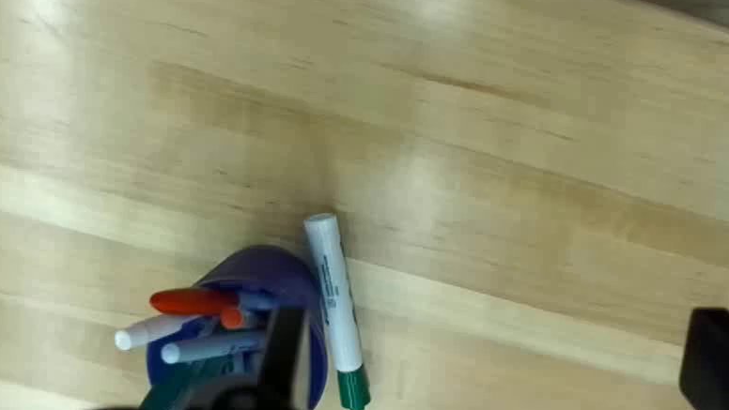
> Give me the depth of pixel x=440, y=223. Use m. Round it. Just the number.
0.39
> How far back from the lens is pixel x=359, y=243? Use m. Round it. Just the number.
0.40
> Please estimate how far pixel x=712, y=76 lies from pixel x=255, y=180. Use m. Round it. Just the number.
0.25
